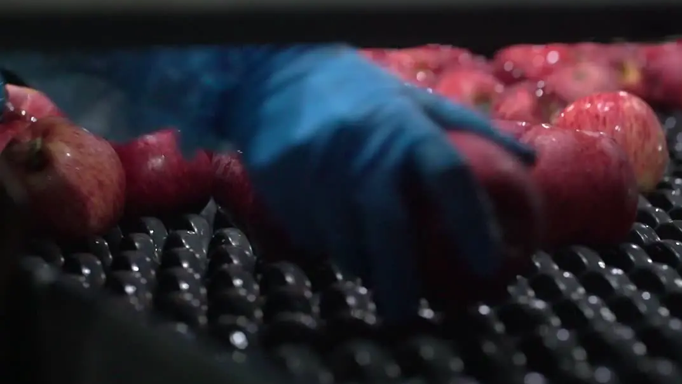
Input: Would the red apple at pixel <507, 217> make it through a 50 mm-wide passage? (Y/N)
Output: N.
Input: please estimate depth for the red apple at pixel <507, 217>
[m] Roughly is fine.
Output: 0.55 m.
